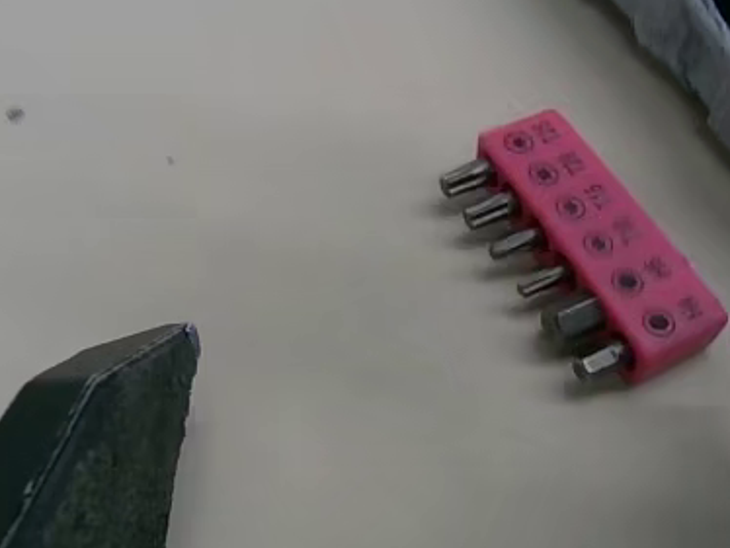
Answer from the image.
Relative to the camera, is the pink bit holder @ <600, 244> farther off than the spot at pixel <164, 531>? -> Yes.
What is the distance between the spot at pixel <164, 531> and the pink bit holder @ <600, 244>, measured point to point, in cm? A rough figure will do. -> Roughly 7 cm.
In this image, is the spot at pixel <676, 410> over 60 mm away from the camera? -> Yes.
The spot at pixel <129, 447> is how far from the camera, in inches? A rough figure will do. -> Roughly 3 in.
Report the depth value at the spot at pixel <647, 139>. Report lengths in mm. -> Roughly 130 mm.
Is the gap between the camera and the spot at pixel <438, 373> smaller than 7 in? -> Yes.
